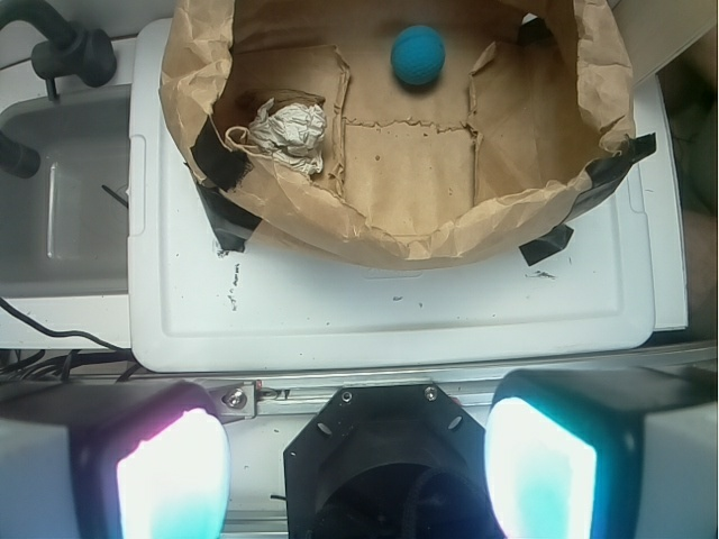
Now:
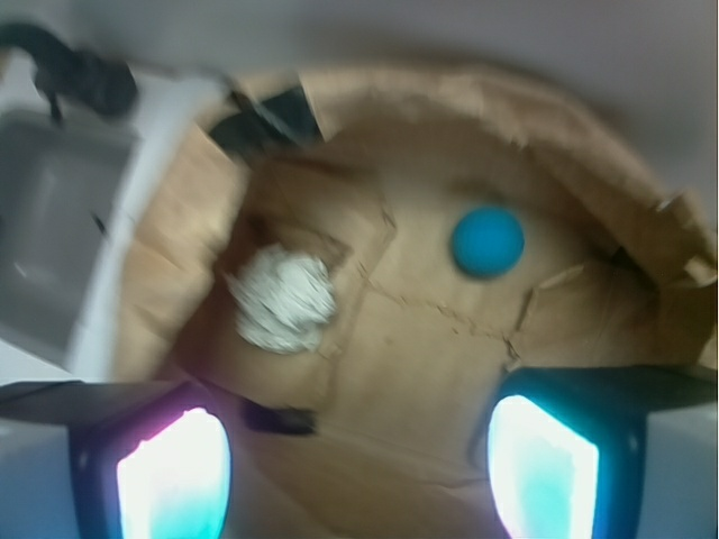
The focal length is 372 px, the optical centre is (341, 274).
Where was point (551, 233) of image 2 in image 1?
[467, 41]
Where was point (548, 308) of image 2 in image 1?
[488, 94]
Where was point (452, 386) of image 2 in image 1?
[438, 176]
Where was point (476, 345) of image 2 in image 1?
[445, 138]
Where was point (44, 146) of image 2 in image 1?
[49, 122]
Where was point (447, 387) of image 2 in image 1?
[435, 178]
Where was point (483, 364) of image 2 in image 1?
[456, 151]
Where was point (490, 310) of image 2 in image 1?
[445, 110]
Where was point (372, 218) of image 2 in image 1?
[330, 73]
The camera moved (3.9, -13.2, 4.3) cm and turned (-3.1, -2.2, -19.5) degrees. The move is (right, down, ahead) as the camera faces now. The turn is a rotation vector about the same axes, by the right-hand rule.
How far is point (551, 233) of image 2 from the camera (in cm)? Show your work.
In image 1: (467, 41)
Lens distortion: too large to triangulate
Estimated depth ≈ 23.3 cm
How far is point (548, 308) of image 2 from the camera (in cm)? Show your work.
In image 1: (488, 94)
Lens distortion: small
Without the rotation = (488, 94) rotated by (3.1, 2.2, 19.5) degrees = (566, 130)
Shift in y = 130 − 308 = -178 px
Pixels from centre = 130 − 274 = -144 px
Depth = (focal length × move down − pixels from centre × move ahead) ÷ shift = (372 × (-13.2) − (-144) × 4.3) ÷ (-178) = (-4910.4 − (-619.2)) ÷ (-178) = -4291.2 ÷ (-178) = 24.1 cm
